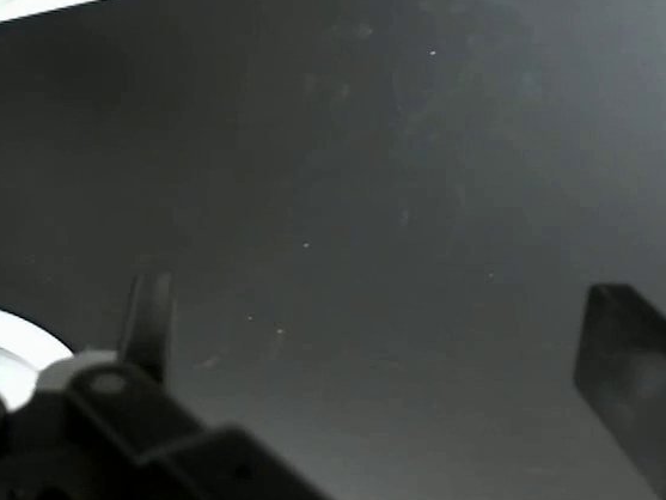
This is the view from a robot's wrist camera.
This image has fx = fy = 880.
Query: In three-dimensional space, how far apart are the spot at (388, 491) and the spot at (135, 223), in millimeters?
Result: about 209 mm
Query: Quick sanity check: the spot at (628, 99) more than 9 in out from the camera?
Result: yes
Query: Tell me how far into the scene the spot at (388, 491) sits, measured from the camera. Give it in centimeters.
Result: about 47.6 cm
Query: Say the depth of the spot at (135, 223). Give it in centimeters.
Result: about 36.7 cm
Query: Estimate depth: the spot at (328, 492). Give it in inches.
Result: about 18.6 in
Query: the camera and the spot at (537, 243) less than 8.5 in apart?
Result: no
